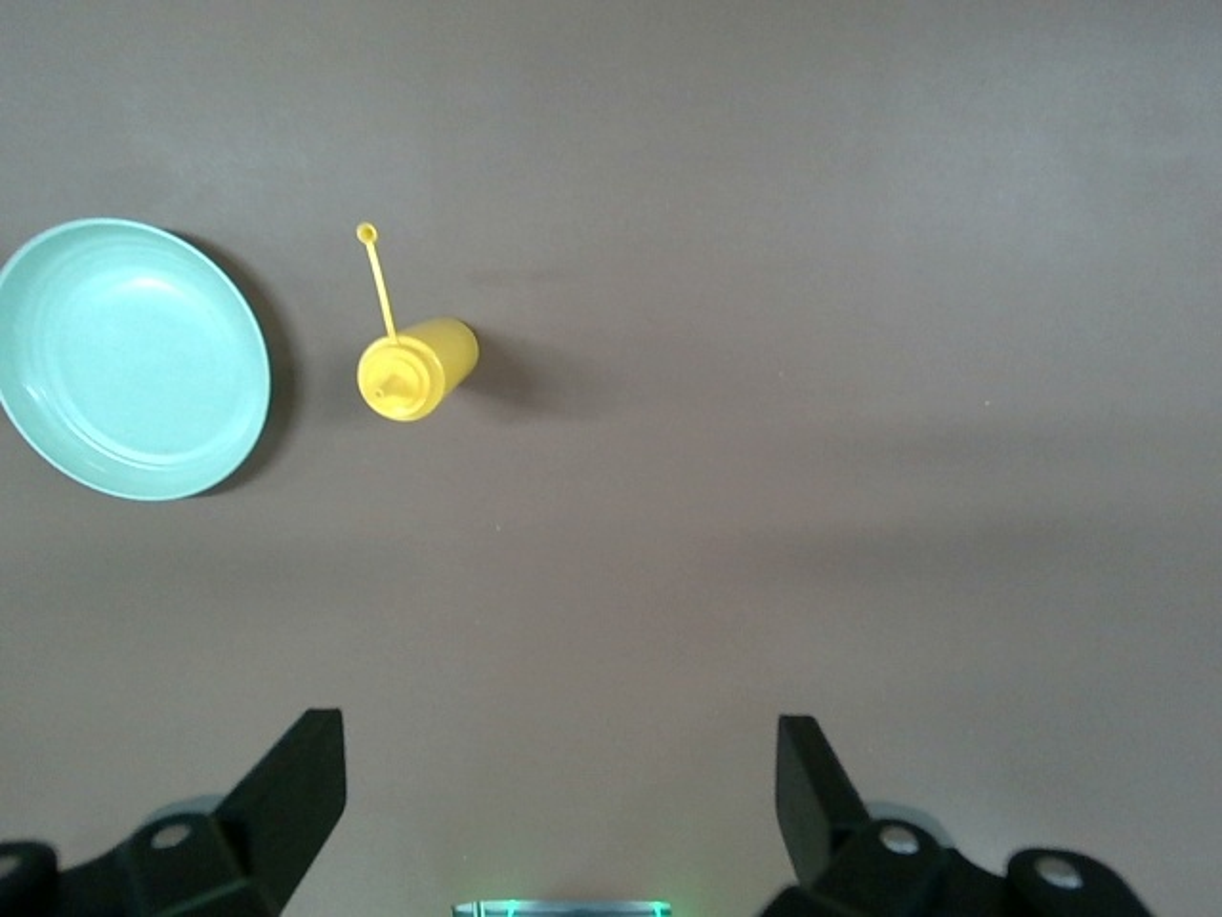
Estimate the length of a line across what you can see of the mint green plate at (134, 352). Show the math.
True size ≈ 19.7 cm
Edge pixels: (135, 222), (135, 497)
Apparent size = 497 - 222 = 275 px
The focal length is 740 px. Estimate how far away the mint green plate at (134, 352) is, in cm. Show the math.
Distance from the camera = focal length · true size / apparent size = 740 · 19.7 / 275 = 53.0 cm
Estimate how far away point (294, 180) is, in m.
0.510
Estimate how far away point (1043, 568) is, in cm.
57.7
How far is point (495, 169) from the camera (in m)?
0.507
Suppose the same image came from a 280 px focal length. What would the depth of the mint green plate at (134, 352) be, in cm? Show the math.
Distance from the camera = focal length · true size / apparent size = 280 · 19.7 / 275 = 20.1 cm
